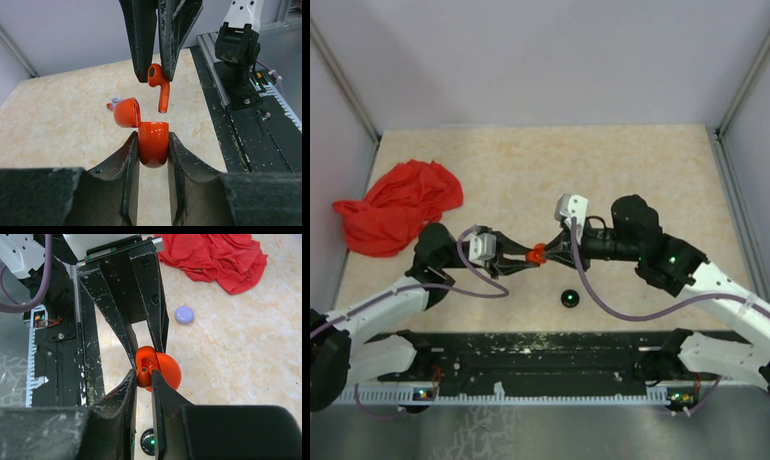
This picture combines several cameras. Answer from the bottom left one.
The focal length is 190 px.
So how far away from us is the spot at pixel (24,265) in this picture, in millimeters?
332 mm
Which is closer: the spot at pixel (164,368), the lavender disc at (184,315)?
The spot at pixel (164,368)
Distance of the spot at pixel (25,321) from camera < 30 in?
Yes
